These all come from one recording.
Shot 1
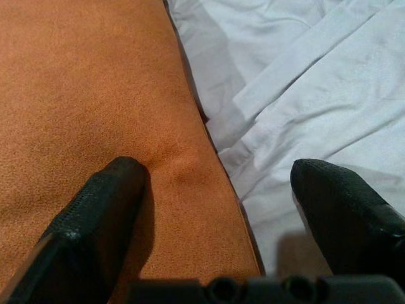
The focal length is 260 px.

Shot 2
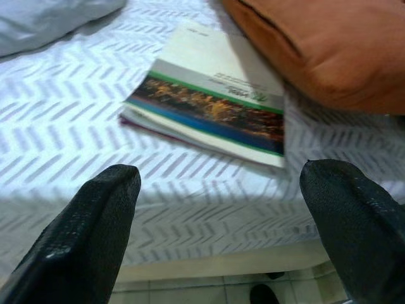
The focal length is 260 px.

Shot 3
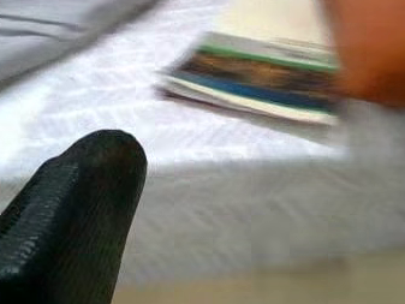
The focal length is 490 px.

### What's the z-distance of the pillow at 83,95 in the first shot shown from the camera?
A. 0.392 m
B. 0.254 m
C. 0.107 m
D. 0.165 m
C

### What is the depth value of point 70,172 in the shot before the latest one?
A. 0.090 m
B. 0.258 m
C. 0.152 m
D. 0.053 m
B

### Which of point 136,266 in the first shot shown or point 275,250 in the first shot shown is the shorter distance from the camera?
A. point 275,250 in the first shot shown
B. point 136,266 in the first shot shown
B

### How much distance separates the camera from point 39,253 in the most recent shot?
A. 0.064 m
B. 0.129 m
A

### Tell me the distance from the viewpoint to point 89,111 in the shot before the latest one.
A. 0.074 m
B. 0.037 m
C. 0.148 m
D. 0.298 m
D

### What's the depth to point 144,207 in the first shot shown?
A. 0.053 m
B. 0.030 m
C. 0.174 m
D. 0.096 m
D

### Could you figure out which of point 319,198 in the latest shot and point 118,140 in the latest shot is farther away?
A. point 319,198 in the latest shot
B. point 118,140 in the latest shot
A

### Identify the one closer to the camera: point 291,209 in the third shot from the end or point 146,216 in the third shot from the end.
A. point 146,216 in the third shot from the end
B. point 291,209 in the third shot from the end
A

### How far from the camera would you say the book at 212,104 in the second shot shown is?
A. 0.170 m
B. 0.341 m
B

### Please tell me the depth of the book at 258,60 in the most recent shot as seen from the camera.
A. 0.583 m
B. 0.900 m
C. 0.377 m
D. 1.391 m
A

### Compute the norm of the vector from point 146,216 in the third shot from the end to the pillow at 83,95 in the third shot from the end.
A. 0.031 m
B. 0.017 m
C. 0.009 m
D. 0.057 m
D

